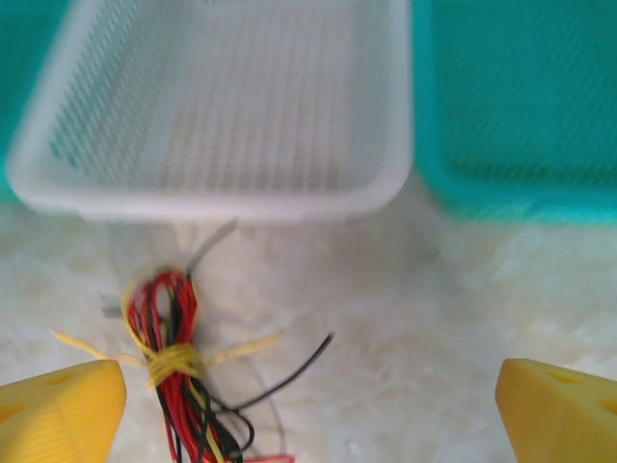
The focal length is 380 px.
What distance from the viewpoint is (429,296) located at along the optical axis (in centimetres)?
29.5

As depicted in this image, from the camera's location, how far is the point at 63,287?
33.1 cm

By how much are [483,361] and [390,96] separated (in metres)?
0.197

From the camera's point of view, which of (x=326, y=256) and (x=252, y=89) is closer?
(x=326, y=256)

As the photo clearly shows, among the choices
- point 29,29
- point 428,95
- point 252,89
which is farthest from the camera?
point 29,29

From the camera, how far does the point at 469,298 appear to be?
29.1cm

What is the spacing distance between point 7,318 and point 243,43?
0.351m

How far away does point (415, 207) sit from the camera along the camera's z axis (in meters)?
0.325

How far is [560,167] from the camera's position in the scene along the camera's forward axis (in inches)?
12.67

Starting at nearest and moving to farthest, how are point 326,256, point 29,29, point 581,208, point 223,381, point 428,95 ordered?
1. point 581,208
2. point 428,95
3. point 223,381
4. point 326,256
5. point 29,29

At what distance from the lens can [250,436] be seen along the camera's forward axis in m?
0.267

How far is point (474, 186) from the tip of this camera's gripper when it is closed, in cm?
16.3

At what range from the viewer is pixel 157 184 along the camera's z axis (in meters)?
0.353

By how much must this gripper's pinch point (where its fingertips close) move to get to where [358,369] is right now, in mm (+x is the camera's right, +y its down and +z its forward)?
(36, 64, 187)

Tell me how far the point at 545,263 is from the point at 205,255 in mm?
277

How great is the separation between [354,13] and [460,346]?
0.354 m

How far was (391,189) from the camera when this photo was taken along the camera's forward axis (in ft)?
0.712

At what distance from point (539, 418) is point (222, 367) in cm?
24.9

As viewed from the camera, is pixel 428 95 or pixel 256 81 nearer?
pixel 428 95

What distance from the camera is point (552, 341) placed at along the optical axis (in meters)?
0.273

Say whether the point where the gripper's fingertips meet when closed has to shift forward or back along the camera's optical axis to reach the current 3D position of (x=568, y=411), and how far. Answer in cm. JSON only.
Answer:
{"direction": "back", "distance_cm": 2.3}

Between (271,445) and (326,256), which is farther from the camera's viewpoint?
(326,256)

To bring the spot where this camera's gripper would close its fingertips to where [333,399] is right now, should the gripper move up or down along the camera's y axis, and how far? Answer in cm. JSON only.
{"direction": "down", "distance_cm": 8.4}

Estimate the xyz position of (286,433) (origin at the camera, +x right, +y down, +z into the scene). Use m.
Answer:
(-0.016, 0.141, 0.268)

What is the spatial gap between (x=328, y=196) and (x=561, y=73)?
0.983ft

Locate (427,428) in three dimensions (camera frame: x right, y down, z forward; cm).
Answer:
(8.2, 13.4, 26.0)

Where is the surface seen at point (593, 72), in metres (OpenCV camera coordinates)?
(0.269, -0.154, 0.355)
